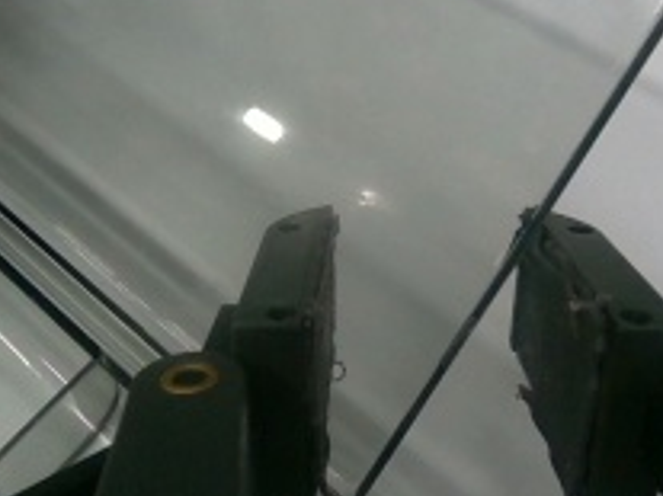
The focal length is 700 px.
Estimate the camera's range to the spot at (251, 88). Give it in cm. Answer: Roughly 20.9 centimetres.
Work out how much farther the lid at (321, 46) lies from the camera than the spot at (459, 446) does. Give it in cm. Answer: Roughly 5.9 centimetres.
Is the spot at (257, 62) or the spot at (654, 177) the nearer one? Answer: The spot at (654, 177).
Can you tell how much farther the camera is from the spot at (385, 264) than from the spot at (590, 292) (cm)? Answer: Roughly 9.8 centimetres.
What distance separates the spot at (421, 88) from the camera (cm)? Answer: Roughly 20.4 centimetres.
